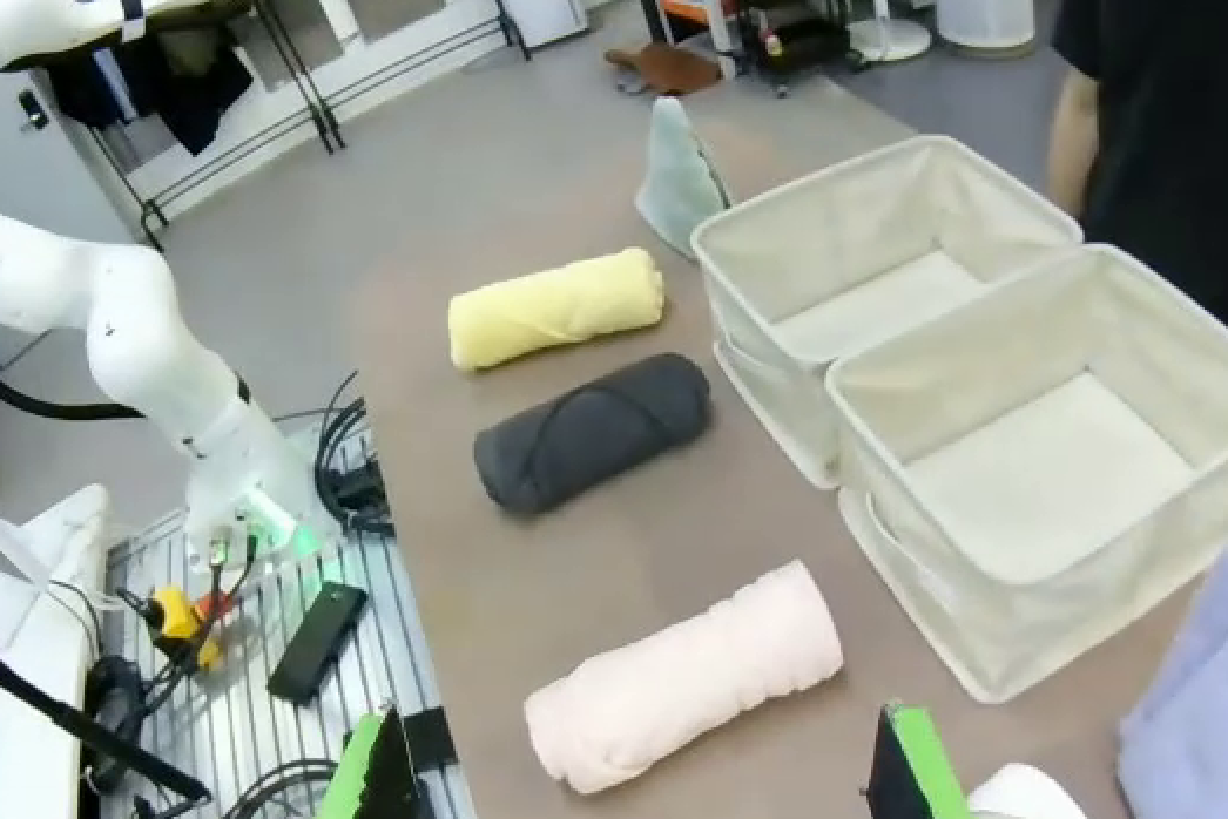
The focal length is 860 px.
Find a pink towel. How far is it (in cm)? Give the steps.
Position in the image: (635, 702)
Opposite edges: (538, 755), (827, 610)
Size in pixels = √((827 − 538)² + (755 − 610)²) = 323 px
True size ≈ 21.1 cm
Distance from the camera = focal length × true size / size in pixels = 860 × 21.1 / 323 = 56.2 cm
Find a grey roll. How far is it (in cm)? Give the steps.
Position in the image: (625, 418)
Opposite edges: (484, 485), (706, 378)
Size in pixels = √((706 − 484)² + (485 − 378)²) = 246 px
True size ≈ 21.0 cm
Distance from the camera = focal length × true size / size in pixels = 860 × 21.0 / 246 = 73.4 cm
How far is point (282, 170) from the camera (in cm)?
377.6
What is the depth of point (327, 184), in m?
3.454
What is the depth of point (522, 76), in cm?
363.9
